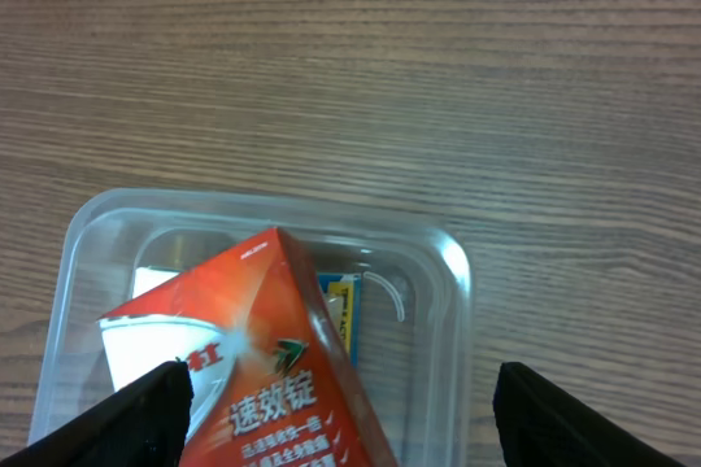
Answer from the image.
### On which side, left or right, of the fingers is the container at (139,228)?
Left.

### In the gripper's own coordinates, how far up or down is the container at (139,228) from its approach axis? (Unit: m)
Down: 0.028 m.

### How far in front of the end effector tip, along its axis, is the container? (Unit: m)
0.149 m.

